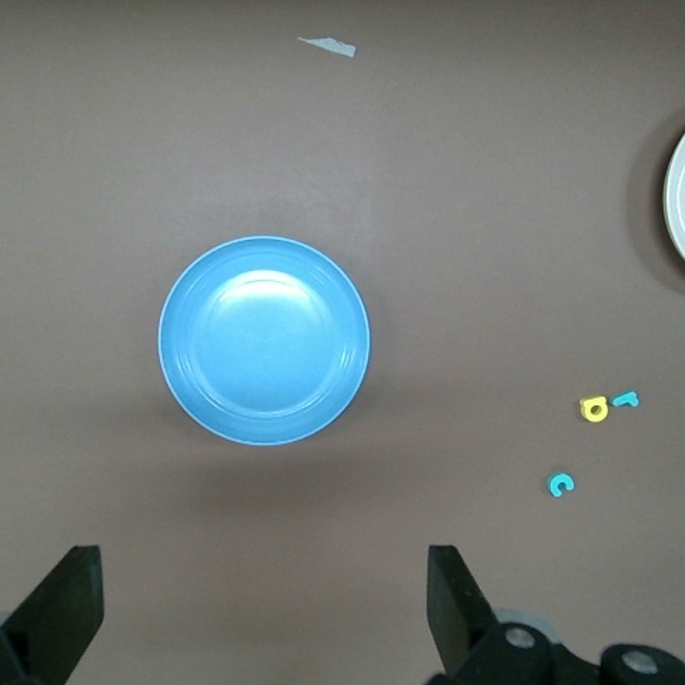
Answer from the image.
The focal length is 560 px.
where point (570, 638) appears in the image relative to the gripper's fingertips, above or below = below
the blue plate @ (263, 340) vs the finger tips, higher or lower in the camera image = higher
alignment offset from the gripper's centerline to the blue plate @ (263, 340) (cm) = left 2.7 / up 3.7
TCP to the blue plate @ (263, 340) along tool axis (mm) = 378
